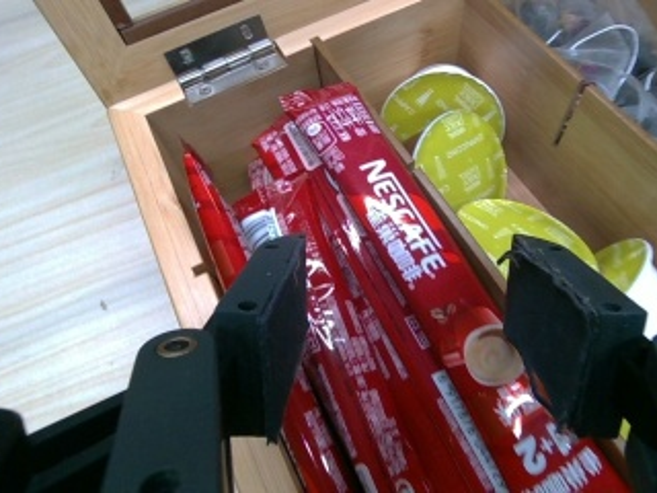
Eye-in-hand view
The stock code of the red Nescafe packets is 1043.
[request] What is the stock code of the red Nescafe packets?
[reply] The stock code of the red Nescafe packets is 1043.
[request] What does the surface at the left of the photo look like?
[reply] It is a pale surface with a light wood-grain look.
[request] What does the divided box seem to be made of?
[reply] It seems to be made of light-coloured wood or bamboo.
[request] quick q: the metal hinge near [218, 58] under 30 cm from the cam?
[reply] Yep.
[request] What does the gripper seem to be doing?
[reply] It seems to be reaching in to pick up one of the red packets.
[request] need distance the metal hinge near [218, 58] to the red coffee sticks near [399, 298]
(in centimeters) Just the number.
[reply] 11.7
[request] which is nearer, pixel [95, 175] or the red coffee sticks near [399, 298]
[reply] red coffee sticks near [399, 298]
